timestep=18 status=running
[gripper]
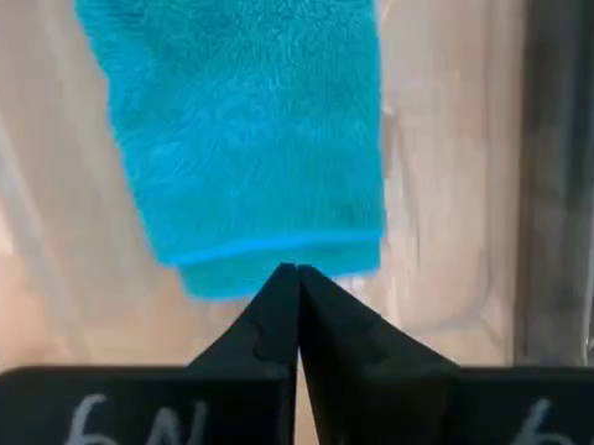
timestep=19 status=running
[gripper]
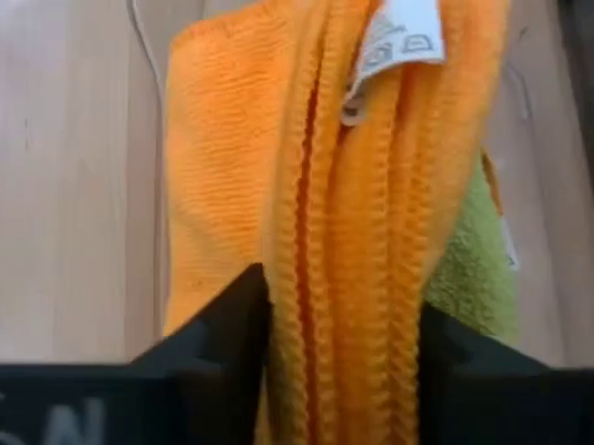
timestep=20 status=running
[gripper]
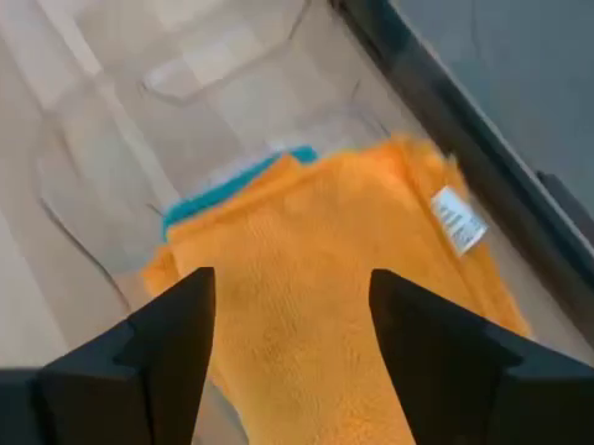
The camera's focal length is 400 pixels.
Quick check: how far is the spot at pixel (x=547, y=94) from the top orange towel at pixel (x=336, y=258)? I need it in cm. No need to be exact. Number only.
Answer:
20
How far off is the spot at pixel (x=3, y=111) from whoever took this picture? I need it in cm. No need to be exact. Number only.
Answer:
24
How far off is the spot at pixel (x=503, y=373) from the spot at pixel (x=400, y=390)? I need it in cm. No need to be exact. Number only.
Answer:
4
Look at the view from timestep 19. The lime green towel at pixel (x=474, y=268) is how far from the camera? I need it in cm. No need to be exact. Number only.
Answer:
10
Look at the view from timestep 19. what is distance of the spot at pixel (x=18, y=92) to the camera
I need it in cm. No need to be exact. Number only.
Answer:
25
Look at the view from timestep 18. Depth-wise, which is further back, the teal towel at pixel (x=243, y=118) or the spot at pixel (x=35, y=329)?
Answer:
spot at pixel (x=35, y=329)
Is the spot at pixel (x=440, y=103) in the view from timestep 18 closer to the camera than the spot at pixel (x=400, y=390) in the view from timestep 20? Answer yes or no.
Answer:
no
